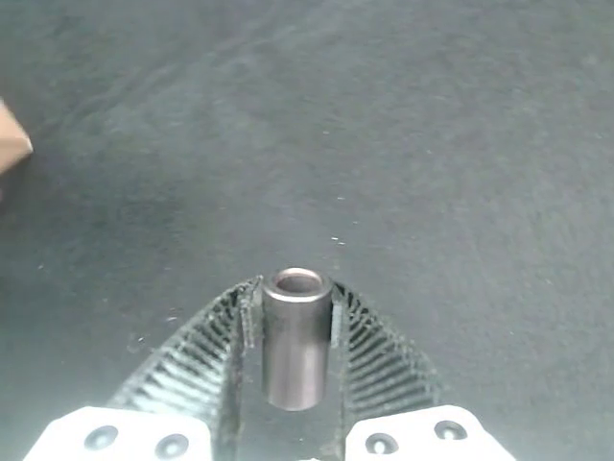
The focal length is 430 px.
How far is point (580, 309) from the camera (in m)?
0.214
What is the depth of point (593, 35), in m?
0.193
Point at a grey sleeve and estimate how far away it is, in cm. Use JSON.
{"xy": [295, 347], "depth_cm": 12.0}
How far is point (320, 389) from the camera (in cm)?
12.9
